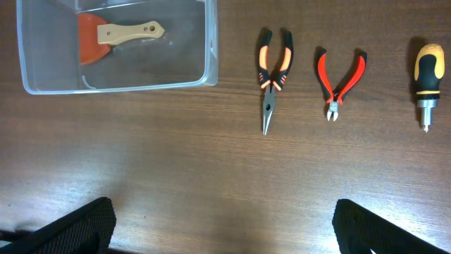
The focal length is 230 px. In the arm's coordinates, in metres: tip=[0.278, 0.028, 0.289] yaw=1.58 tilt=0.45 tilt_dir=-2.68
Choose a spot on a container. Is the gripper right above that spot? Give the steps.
Container: pixel (170, 62)
Where the gripper would land: (260, 142)
Gap right in the picture ~ -0.165 m
Gap up in the picture ~ 0.143 m
Picture right, in the arm's axes = (cos(yaw), sin(yaw)) = (cos(1.58), sin(1.58)) = (-0.009, 1.000)
Picture up, in the arm's axes = (-sin(yaw), cos(yaw)) = (-1.000, -0.009)
Move = gap right * picture right + gap up * picture up = -0.165 * (-0.009, 1.000) + 0.143 * (-1.000, -0.009) = (-0.142, -0.166) m
New position = tip + move = (0.278, 0.028) + (-0.142, -0.166) = (0.136, -0.138) m
Length of the move = sqrt((-0.142)**2 + (-0.166)**2) = 0.218 m
Lined up (within 0.02 m)? 0.218 >= 0.02, so no
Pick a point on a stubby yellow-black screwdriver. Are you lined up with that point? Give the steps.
Stubby yellow-black screwdriver: pixel (430, 66)
Where the gripper would land: (260, 142)
Gap right in the picture ~ 0.229 m
Gap up in the picture ~ 0.113 m
Picture right, in the arm's axes = (cos(yaw), sin(yaw)) = (cos(1.58), sin(1.58)) = (-0.009, 1.000)
Picture up, in the arm's axes = (-sin(yaw), cos(yaw)) = (-1.000, -0.009)
Move = gap right * picture right + gap up * picture up = 0.229 * (-0.009, 1.000) + 0.113 * (-1.000, -0.009) = (-0.115, 0.228) m
New position = tip + move = (0.278, 0.028) + (-0.115, 0.228) = (0.163, 0.256) m
Length of the move = sqrt((-0.115)**2 + 0.228**2) = 0.255 m
Lined up (within 0.02 m)? 0.255 >= 0.02, so no
